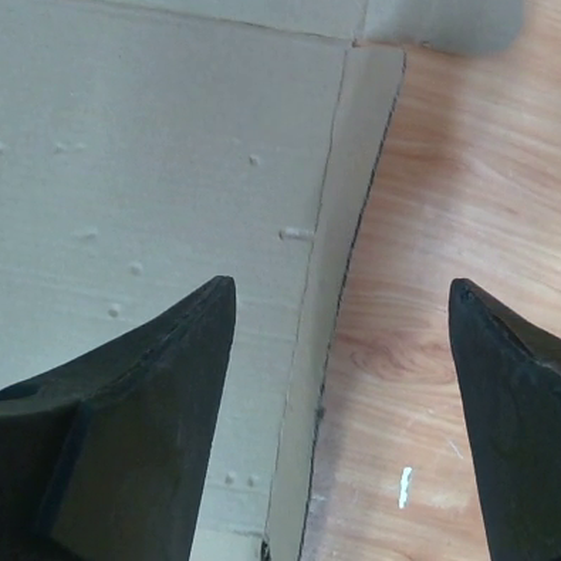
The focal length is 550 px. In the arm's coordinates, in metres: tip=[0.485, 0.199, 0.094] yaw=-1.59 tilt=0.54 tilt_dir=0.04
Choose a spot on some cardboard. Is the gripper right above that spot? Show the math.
Cardboard: pixel (142, 107)
Spot straight below the gripper: (335, 207)
Offset right in the picture ≈ -0.072 m
Offset up in the picture ≈ 0.040 m
Picture right, in the arm's axes = (cos(yaw), sin(yaw)) = (cos(-1.59), sin(-1.59)) = (-0.019, -1.000)
Picture up, in the arm's axes = (-sin(yaw), cos(yaw)) = (1.000, -0.019)
Move = offset right × picture right + offset up × picture up = -0.072 × (-0.019, -1.000) + 0.040 × (1.000, -0.019) = (0.041, 0.071) m
Target = tip + move = (0.485, 0.199) + (0.041, 0.071) = (0.526, 0.270) m
Length of the move = √(0.041² + 0.071²) = 0.082 m
Lined up (within 0.02 m)? 0.082 ≥ 0.02, so no
